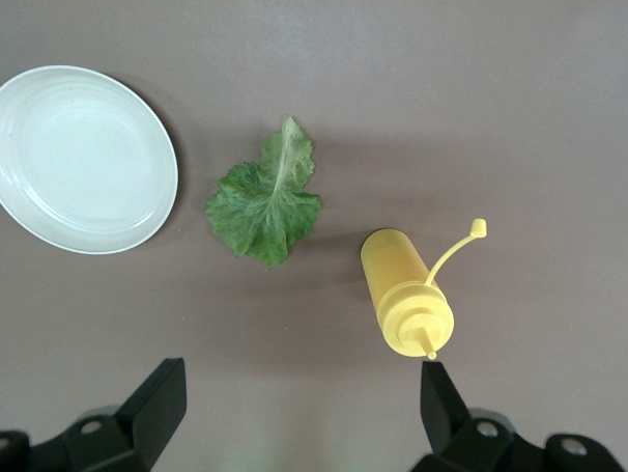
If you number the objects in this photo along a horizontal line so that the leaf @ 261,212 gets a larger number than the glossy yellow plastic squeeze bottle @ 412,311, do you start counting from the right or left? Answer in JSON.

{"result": "right"}

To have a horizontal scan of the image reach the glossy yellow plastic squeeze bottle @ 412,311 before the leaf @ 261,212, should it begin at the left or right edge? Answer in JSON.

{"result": "right"}

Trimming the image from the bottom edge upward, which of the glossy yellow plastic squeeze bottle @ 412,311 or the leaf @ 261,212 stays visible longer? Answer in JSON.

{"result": "the leaf"}

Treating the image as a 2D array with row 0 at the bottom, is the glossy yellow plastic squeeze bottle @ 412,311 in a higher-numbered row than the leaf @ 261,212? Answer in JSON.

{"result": "no"}

